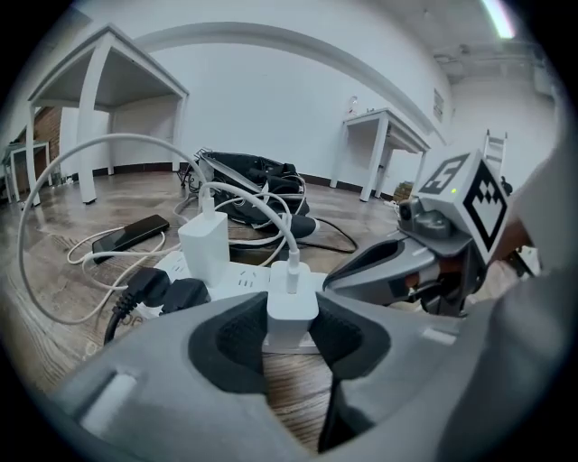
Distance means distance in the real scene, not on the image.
Operator: Measure the straight-line distance from pixel column 256, row 109 to pixel column 288, row 338.
Robot: Approx. 146.0 cm
Operator: Estimate the camera's range to pixel column 339, row 311.
Robot: Approx. 6.7 cm
Operator: Pixel column 215, row 120 is it farther from camera than pixel column 373, row 133? Write 1 for yes and 0 for no.
Robot: 0
Operator: Of pixel column 330, row 281 and pixel column 256, row 109, which lies nearer to the camera?
Robot: Pixel column 330, row 281
Operator: Pixel column 236, row 173 is how far from the camera?
Robot: Approx. 29.1 cm
Operator: I'd like to know the distance between pixel column 236, row 173 and pixel column 373, row 133.
Robot: Approx. 152.1 cm
Operator: Guess how far pixel column 288, row 338 is from the lens.
Robot: Approx. 9.1 cm
